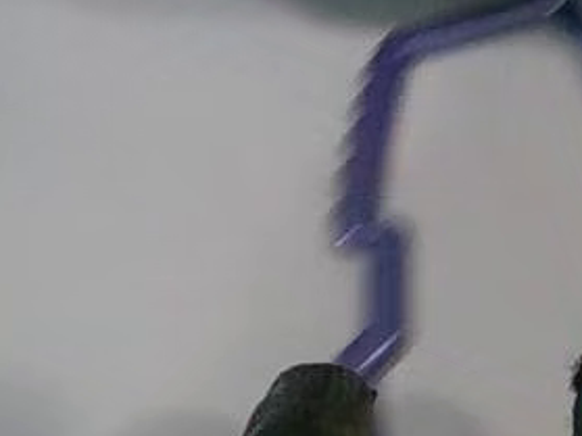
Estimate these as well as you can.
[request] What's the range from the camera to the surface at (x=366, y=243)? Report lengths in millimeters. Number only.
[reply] 147
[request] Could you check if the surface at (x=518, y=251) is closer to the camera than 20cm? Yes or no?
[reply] yes
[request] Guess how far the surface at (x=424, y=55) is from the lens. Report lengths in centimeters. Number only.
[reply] 16.8
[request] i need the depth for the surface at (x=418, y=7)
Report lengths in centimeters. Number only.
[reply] 17.4
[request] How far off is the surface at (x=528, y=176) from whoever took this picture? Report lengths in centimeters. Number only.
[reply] 14.8
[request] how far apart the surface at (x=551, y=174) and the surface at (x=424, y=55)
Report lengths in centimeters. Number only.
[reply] 3.7
